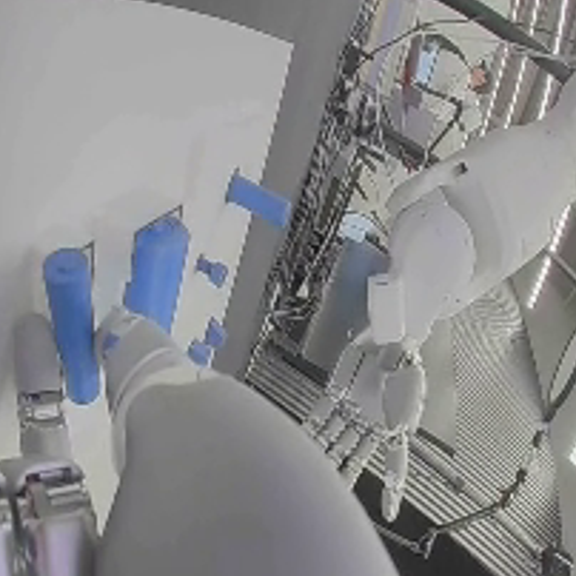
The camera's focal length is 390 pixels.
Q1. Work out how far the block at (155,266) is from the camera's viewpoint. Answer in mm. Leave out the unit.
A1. 149

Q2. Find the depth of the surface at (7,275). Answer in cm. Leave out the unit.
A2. 10

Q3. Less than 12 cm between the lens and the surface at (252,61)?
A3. No

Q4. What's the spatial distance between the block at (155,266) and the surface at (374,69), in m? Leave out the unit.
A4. 0.89

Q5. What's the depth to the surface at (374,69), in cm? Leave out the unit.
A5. 90

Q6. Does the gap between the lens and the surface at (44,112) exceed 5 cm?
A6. Yes

